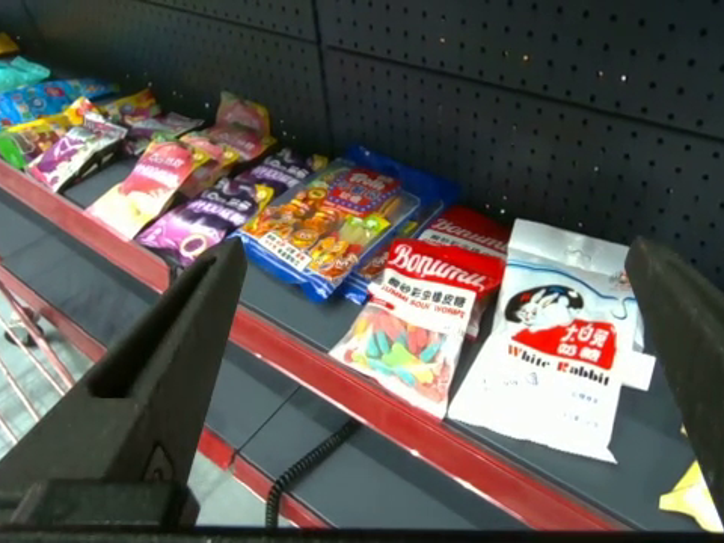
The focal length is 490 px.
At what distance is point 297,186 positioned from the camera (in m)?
0.653

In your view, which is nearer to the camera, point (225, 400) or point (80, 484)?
point (80, 484)

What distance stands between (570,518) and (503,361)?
0.133 m

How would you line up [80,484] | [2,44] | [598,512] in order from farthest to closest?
[2,44] > [598,512] > [80,484]

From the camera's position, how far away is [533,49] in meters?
0.488

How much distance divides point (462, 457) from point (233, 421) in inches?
23.04

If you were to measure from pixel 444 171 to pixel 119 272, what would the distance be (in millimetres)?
862

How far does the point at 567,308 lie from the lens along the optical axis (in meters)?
0.453

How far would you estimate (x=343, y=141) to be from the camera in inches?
28.91

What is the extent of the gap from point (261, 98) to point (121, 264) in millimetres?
328

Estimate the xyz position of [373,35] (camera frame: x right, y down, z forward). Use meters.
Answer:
(0.015, -0.280, 0.592)

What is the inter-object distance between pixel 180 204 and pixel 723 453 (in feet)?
2.276

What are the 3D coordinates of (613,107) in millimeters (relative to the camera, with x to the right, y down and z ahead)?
(249, -162, 475)

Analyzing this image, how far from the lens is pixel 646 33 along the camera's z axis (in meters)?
0.422

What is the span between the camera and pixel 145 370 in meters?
0.089

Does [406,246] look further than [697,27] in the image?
Yes

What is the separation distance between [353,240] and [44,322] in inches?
38.96

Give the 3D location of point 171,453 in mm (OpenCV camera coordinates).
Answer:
(-33, 32, 89)

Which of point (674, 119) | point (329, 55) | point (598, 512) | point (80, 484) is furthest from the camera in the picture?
point (329, 55)

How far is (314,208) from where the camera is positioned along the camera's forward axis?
0.613 m

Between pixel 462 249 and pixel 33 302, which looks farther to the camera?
pixel 33 302

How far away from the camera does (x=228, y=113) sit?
854mm

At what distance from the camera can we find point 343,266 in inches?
21.37
